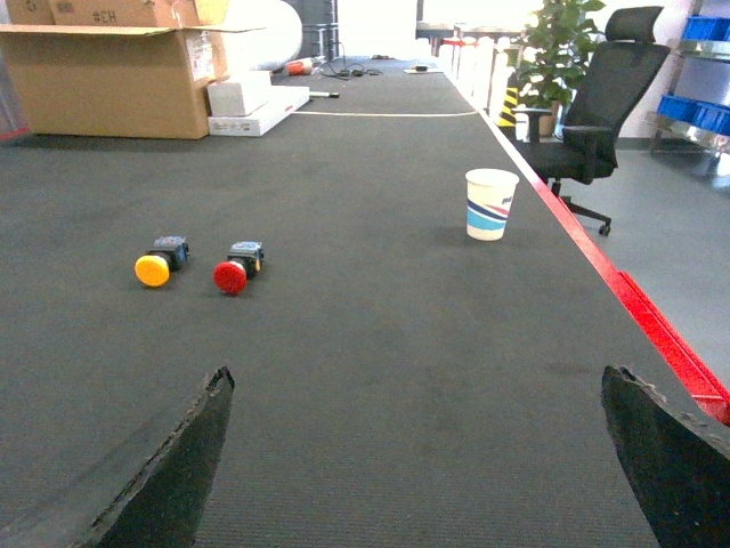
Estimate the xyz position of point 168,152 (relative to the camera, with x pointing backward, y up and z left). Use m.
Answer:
(-1.077, 0.310, 0.483)

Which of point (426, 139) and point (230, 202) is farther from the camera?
point (426, 139)

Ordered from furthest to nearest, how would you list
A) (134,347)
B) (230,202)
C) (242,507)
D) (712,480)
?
(230,202), (134,347), (242,507), (712,480)

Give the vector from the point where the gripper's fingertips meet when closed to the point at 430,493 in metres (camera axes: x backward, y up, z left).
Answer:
(-0.222, -0.126, -0.032)

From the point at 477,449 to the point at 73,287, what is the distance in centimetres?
50.7

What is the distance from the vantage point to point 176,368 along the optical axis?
0.434 metres

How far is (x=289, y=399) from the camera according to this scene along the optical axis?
0.401 metres

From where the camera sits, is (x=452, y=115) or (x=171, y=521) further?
(x=452, y=115)

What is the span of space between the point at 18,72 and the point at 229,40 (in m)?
0.527

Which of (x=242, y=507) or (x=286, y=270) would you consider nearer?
(x=242, y=507)

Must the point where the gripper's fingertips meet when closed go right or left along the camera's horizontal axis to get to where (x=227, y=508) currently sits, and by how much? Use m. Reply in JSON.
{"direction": "left", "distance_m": 0.109}

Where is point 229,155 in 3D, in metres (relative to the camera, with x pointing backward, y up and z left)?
(-1.052, 0.294, 0.329)

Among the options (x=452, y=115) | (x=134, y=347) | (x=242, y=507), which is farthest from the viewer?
(x=452, y=115)

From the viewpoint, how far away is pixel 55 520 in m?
0.061

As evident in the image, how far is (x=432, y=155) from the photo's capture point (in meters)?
1.059

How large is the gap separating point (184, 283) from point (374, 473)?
35.2cm

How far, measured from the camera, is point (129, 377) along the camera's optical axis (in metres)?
0.423

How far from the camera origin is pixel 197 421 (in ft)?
0.273

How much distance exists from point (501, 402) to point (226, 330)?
28.6 centimetres

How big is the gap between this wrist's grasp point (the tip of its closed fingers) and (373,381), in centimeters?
32.6

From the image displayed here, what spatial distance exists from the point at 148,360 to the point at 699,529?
45.9 centimetres

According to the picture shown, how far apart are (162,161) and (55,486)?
2.756ft

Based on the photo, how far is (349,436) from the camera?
36.6 centimetres

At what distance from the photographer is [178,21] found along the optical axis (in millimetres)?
1140

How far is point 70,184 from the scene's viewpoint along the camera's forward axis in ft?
2.920

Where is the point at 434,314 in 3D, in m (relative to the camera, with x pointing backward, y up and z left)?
(-0.517, -0.035, -0.069)

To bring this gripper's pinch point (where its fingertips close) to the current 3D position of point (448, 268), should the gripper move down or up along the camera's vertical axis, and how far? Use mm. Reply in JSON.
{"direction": "up", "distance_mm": 43}
